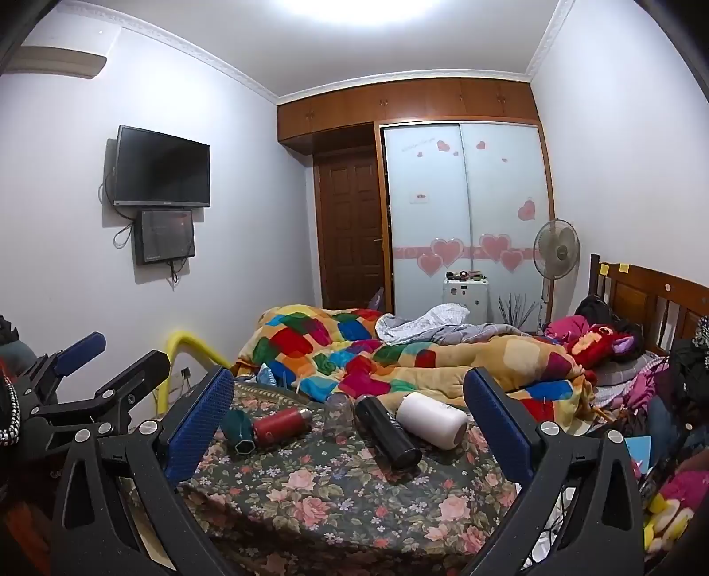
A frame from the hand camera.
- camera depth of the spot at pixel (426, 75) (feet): 6.1
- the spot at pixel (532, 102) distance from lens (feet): 5.3
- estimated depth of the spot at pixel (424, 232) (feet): 7.5
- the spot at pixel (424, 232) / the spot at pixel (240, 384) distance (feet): 6.3
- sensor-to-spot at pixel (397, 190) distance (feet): 7.5
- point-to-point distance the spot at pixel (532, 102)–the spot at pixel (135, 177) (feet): 10.2
